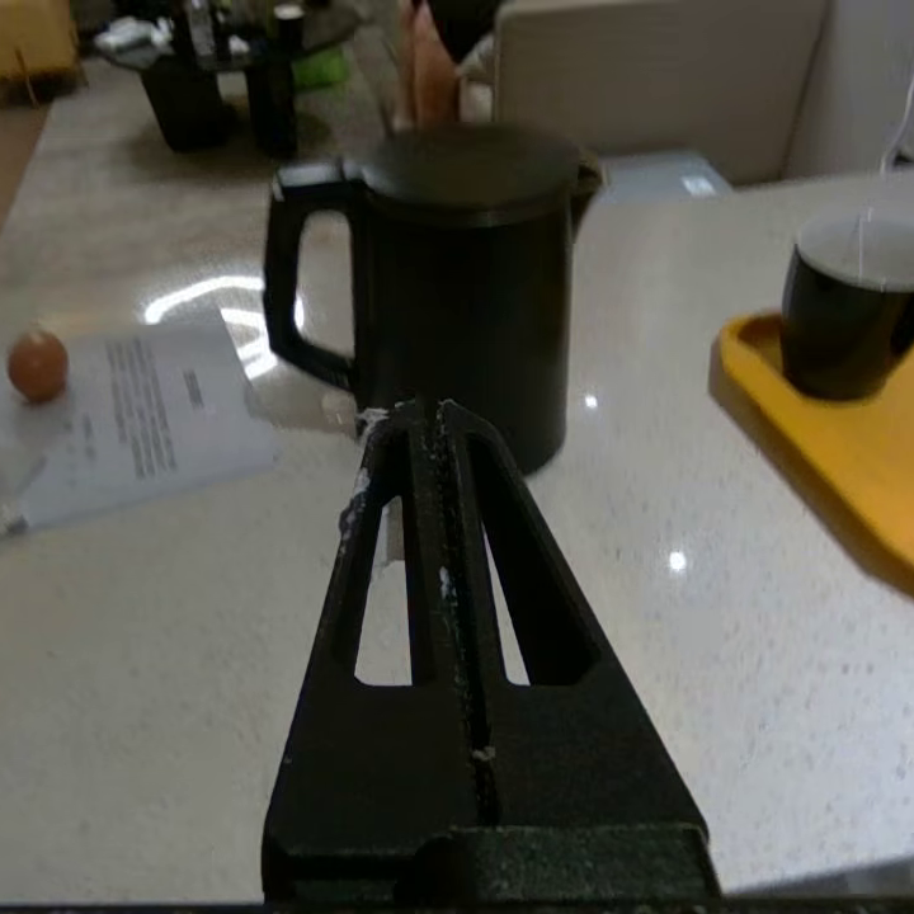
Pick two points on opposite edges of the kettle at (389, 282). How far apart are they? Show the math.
True size: about 17.4 cm
Edge pixels: (264, 267), (571, 305)
Size in the image = sqrt((571 - 264)^2 + (305 - 267)^2) = 309 px
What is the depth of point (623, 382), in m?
0.578
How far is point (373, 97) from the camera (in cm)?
323.0
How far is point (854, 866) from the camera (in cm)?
33.4
